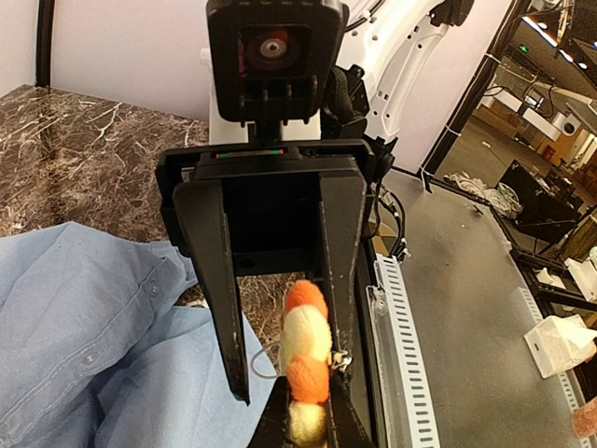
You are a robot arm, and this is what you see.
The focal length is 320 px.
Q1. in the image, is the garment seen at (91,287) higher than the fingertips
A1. Yes.

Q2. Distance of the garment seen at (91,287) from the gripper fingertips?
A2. The gap is 0.165 meters.

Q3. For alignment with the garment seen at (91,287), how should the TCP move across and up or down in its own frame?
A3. Shift 0.138 meters left and 0.027 meters down.

